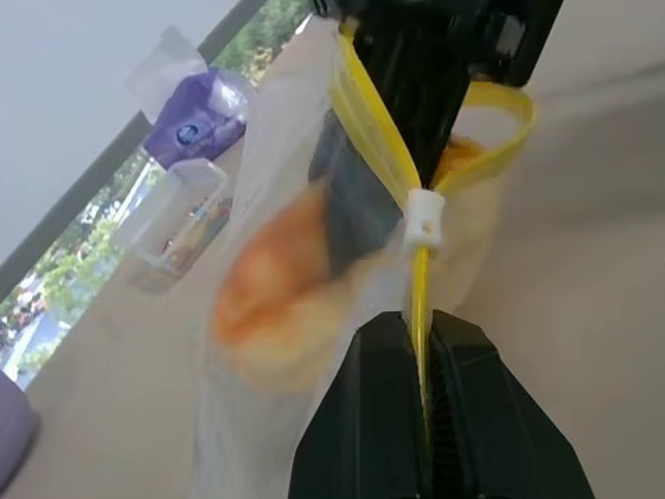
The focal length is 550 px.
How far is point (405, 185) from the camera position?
115 mm

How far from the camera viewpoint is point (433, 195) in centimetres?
9.3

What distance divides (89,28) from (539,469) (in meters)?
0.845

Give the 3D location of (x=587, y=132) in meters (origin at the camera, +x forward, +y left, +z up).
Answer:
(0.213, -0.100, 0.046)

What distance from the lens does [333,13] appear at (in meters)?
0.148

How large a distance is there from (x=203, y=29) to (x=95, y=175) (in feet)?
0.895

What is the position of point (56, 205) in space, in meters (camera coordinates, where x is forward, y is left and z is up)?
(0.725, 0.353, 0.056)

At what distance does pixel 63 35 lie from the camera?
74.9 centimetres

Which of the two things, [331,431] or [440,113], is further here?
[440,113]

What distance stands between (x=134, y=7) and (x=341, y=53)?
764mm

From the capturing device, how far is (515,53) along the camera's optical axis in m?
0.148

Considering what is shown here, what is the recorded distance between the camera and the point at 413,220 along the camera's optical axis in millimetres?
90

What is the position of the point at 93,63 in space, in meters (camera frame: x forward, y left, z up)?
(0.766, 0.318, 0.249)

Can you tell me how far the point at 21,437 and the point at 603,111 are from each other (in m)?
0.423

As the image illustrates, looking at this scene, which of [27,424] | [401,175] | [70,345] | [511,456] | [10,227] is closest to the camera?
[511,456]

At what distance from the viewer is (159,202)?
1.697 ft

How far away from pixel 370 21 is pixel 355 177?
40mm

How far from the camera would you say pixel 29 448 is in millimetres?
406

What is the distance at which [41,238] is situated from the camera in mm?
719

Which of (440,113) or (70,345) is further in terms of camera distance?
(70,345)

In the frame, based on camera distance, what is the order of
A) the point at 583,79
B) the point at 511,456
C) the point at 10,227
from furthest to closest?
the point at 10,227 → the point at 583,79 → the point at 511,456

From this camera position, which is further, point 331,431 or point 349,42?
point 349,42

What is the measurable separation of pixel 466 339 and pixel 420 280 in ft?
0.043
